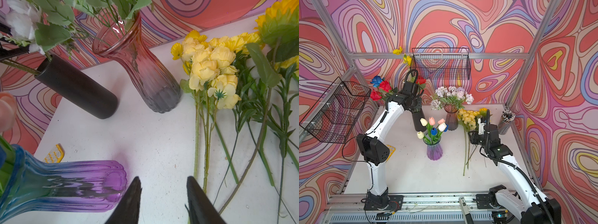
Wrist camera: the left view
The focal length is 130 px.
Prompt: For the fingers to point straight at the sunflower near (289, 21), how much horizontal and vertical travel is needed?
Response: Needs 21.0 cm right and 12.1 cm up to point at the sunflower near (289, 21).

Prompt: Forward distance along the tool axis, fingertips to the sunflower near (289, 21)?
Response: I'd say 19.1 cm.

